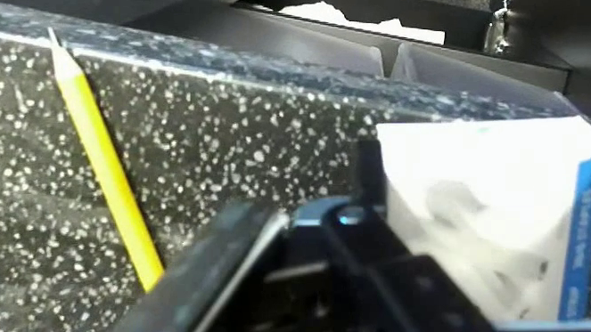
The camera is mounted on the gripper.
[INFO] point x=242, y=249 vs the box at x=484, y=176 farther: the box at x=484, y=176
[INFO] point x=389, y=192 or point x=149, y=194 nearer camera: point x=389, y=192
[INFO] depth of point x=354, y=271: 111 mm
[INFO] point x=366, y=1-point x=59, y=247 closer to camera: point x=59, y=247
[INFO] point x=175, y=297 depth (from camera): 107 mm
